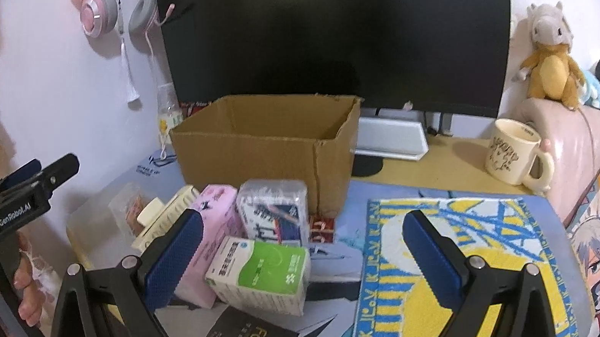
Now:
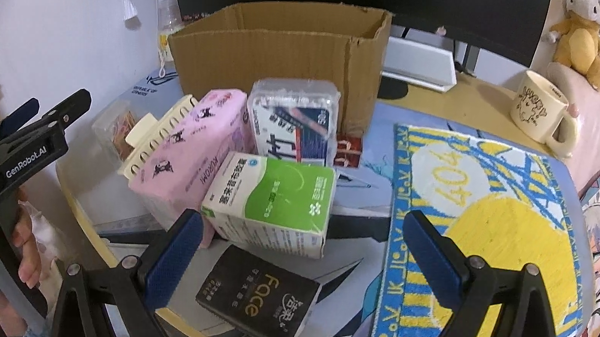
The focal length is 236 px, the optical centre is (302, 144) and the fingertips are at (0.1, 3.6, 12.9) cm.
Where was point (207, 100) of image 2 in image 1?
[205, 194]
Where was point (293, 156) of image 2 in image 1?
[275, 239]
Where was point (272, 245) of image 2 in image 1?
[261, 306]
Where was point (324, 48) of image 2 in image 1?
[295, 151]
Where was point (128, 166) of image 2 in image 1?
[142, 243]
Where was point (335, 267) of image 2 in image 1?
[313, 322]
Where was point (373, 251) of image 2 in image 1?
[345, 308]
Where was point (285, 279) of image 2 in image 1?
[271, 330]
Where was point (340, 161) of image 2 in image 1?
[317, 238]
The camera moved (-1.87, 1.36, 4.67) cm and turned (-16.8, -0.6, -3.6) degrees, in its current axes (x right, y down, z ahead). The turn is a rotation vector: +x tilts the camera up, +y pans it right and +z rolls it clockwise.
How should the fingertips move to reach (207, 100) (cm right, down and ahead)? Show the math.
Match in image 1: (205, 194)
Lens distortion: too large to triangulate
Depth ≈ 17.0 cm
Right of the camera ≈ -7.4 cm
Down from the camera ≈ -3.4 cm
Offset = (right, down, depth) − fingertips = (-7.4, -3.4, 17.0) − (0.1, 3.6, 12.9) = (-7.5, -7.0, 4.1) cm
Between the fingers? no
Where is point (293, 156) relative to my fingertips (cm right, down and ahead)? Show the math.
Match in image 1: (275, 239)
Lens distortion: too large to triangulate
Depth ≈ 16.1 cm
Right of the camera = (x − centre x) × depth / focal length = (293 − 302) × 16.1 / 236 = -0.6 cm
Down from the camera = (y − centre y) × depth / focal length = (156 − 144) × 16.1 / 236 = 0.8 cm
Offset = (right, down, depth) − fingertips = (-0.6, 0.8, 16.1) − (0.1, 3.6, 12.9) = (-0.7, -2.8, 3.2) cm
Between the fingers? no
